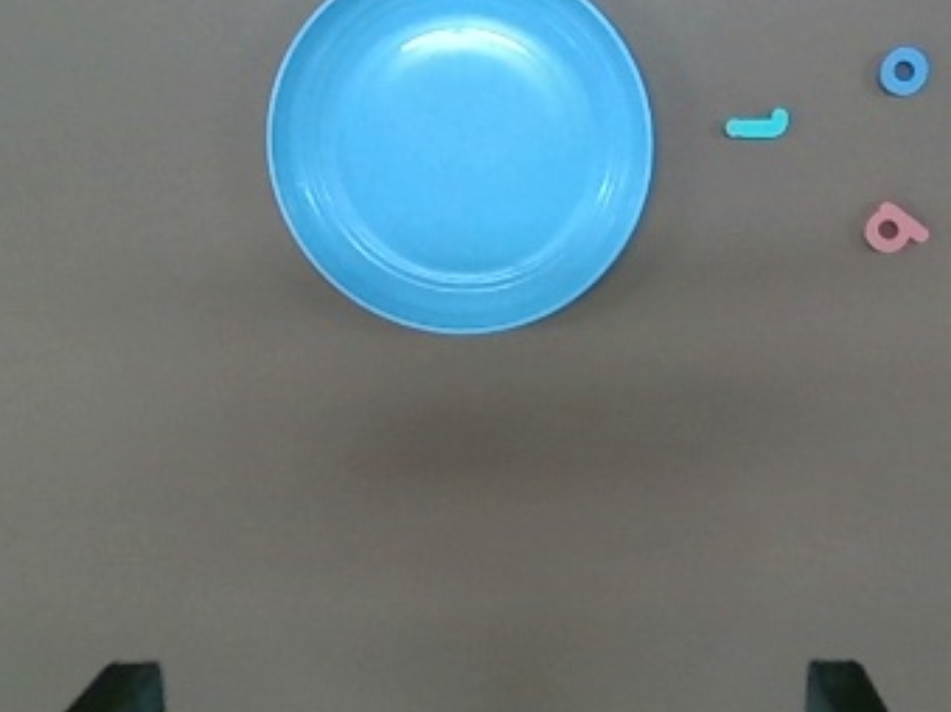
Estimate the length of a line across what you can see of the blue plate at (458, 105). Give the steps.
Actual span ≈ 19.7 cm
Edge pixels: (267, 141), (652, 141)
Span in the image = 652 − 267 = 385 px
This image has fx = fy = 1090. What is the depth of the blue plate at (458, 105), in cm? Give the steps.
Distance = focal length × actual span ÷ span in the image = 1090 × 19.7 ÷ 385 = 55.8 cm
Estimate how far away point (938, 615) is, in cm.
64.5
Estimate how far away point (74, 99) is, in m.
0.57
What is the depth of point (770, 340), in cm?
60.7
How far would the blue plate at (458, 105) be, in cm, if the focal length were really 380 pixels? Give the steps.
Distance = focal length × actual span ÷ span in the image = 380 × 19.7 ÷ 385 = 19.4 cm
